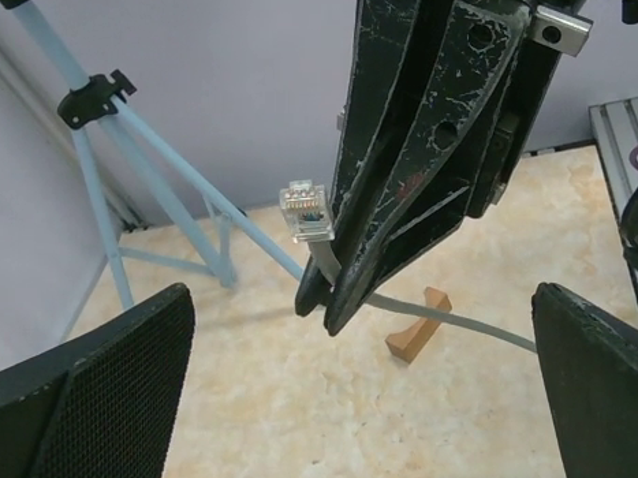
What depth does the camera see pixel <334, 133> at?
Around 81.8 centimeters.

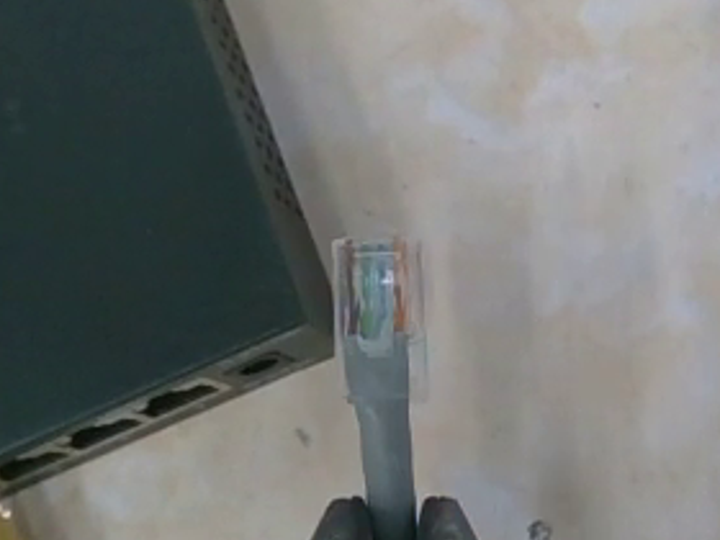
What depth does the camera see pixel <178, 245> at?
Around 17.9 centimeters.

